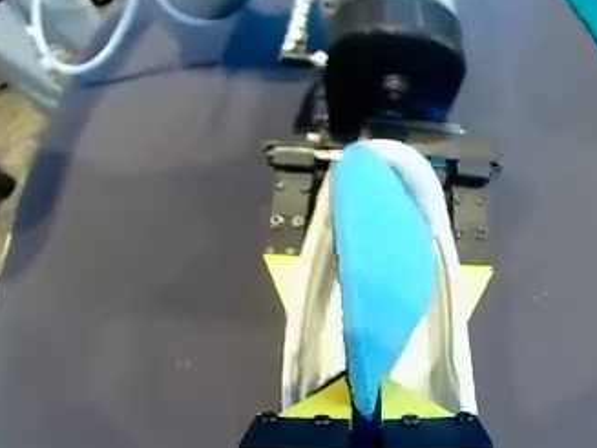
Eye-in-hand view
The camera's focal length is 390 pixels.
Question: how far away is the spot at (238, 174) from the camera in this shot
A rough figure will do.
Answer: 29 cm

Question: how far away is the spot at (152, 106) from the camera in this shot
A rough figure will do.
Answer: 34 cm

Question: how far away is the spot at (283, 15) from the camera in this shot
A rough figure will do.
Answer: 38 cm

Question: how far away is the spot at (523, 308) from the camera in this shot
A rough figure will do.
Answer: 21 cm

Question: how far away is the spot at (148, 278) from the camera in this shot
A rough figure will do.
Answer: 27 cm

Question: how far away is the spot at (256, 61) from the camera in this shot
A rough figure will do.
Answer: 35 cm

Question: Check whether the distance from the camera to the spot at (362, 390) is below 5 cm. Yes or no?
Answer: no

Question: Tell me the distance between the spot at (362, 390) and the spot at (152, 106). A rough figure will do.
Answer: 34 cm

